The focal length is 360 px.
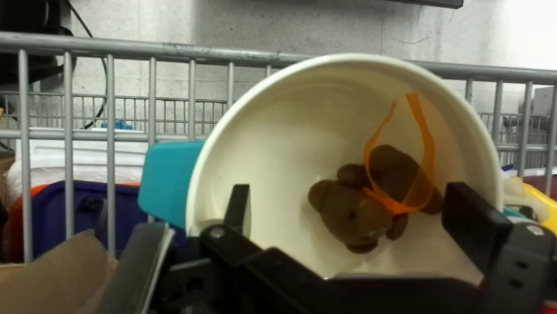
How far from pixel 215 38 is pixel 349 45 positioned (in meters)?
0.341

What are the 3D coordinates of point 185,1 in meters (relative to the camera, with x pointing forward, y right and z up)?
(0.861, -0.222, 0.373)

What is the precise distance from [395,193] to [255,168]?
0.231 ft

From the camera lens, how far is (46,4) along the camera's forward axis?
2.475ft

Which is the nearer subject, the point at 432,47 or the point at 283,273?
the point at 283,273

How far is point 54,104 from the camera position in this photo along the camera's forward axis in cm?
80.7

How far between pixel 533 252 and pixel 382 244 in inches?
3.57

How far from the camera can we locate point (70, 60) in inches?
7.13

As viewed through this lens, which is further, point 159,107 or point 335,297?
point 159,107

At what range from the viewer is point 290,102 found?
0.550ft

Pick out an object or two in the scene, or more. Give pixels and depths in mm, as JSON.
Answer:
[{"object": "round cream-white pot", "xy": [280, 139], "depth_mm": 173}]

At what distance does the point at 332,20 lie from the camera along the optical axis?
0.910m

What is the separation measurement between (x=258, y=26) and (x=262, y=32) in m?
0.017

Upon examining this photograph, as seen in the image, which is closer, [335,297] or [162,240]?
[335,297]

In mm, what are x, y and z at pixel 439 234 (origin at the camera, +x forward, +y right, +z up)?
(167, 76, -36)

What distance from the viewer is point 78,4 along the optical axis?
2.725ft

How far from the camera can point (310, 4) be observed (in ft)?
2.949

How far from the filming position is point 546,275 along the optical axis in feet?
0.284
